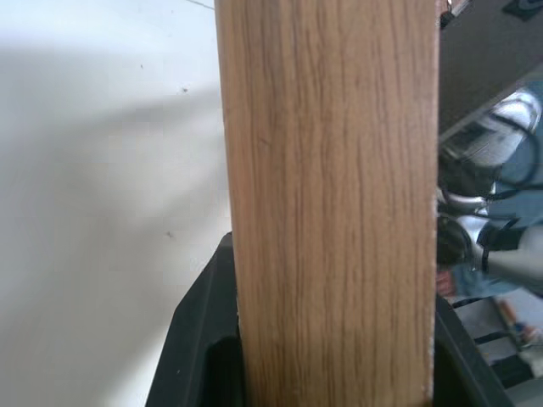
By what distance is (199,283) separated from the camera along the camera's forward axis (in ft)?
0.245

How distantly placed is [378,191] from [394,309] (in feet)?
0.067

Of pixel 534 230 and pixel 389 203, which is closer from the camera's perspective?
pixel 389 203

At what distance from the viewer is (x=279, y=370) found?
5.8cm

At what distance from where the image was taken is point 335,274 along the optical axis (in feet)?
0.186

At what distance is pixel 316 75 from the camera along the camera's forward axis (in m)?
0.055

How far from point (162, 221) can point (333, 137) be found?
5.85 inches

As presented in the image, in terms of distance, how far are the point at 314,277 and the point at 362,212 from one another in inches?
0.54

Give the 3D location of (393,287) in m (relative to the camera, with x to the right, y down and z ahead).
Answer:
(0.021, 0.014, 0.057)

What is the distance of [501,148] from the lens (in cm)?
27.9

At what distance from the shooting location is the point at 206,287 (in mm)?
72

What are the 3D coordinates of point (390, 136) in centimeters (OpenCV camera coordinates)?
(2.0, -1.1, 5.6)

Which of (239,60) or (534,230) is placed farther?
(534,230)

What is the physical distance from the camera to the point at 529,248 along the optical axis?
33.1 cm

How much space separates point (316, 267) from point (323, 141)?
2.1 cm

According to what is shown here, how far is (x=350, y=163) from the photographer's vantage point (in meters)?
0.055

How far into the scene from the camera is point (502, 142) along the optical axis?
0.272m

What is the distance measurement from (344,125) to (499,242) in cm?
37.6

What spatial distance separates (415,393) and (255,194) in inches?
1.83

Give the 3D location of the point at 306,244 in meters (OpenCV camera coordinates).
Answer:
(0.006, 0.007, 0.056)

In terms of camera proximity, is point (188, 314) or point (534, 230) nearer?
point (188, 314)
